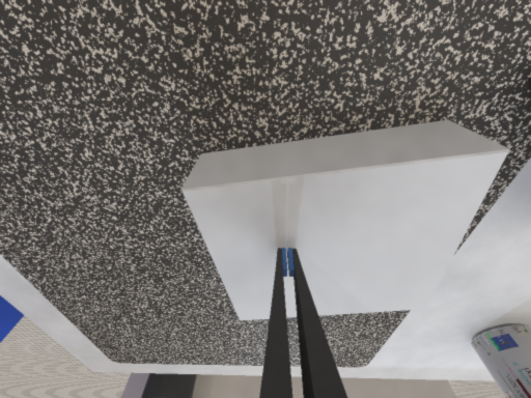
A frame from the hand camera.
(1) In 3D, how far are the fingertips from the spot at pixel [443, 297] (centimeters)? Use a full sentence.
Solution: The separation between the fingertips and the spot at pixel [443, 297] measures 21.1cm.
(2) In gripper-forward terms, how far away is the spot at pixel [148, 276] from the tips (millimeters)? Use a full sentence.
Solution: Ignoring sideways offset, the spot at pixel [148, 276] is ahead of the fingertips along the tool axis by 44mm.
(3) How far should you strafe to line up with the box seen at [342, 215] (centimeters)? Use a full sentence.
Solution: The off-center distance of the box seen at [342, 215] from the gripper centerline is 2.6cm right.
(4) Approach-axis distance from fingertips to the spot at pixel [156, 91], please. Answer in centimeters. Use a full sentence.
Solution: In the pointing direction, the distance still to close between the jaws and the spot at pixel [156, 91] is 3.7cm.
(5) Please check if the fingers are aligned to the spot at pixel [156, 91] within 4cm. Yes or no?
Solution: no
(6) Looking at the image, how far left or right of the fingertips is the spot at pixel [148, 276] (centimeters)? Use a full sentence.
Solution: Centering the tool tip on the spot at pixel [148, 276] calls for a sideways translation of 12.0cm left.
